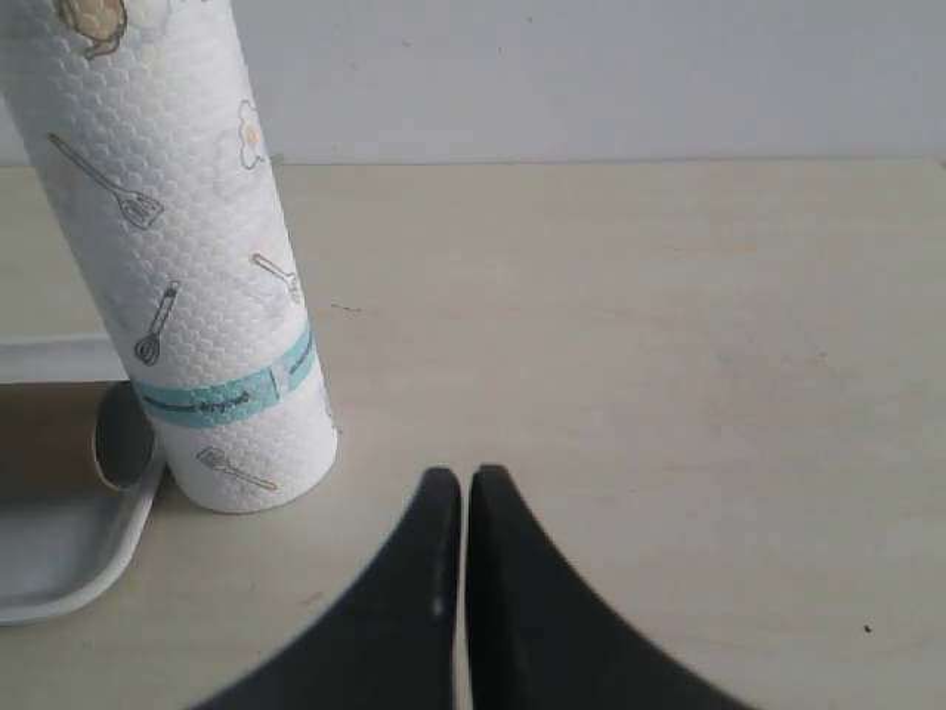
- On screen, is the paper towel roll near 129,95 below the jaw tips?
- No.
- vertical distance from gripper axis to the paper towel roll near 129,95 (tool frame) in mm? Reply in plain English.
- Nudge it 59 mm up.
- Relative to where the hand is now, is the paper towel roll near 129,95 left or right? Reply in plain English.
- That's left.
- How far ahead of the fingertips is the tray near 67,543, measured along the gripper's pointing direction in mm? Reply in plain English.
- Something like 178 mm.
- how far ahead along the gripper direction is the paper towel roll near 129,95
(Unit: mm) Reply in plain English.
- About 140 mm, forward only.
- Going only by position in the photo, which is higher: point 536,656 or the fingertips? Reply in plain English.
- The fingertips are higher in the photo.
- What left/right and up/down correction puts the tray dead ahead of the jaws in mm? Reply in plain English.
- Roughly 180 mm left and 138 mm down.
